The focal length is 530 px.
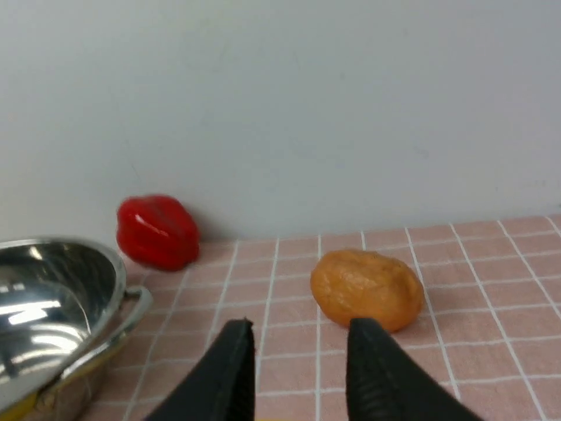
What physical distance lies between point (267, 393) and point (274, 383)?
0.035 feet

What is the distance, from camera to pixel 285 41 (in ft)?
1.731

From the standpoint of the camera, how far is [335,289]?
0.419 meters

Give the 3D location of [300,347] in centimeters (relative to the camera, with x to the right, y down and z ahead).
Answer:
(1.6, 11.1, 42.8)

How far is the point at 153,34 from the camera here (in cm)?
53.9

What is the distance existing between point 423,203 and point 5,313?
1.445 ft

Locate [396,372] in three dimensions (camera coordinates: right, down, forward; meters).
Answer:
(0.020, 0.027, 0.089)

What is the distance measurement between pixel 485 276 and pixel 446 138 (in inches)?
6.08

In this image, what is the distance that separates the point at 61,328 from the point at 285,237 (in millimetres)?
255

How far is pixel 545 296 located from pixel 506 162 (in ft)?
0.560

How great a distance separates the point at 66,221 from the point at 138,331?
0.767ft

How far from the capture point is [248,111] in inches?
22.27

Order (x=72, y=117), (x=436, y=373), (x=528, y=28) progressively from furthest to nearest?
1. (x=72, y=117)
2. (x=528, y=28)
3. (x=436, y=373)

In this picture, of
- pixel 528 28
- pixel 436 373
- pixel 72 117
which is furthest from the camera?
pixel 72 117

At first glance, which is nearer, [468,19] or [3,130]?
[468,19]

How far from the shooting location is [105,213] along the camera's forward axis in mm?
641

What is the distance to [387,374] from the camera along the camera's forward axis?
0.088 metres

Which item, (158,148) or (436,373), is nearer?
(436,373)

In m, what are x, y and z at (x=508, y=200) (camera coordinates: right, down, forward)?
(0.247, -0.011, 0.577)

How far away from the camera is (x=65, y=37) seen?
0.551 metres

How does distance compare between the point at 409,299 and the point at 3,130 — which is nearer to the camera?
the point at 409,299

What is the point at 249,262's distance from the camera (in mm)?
574

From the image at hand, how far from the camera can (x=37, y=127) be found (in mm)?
600
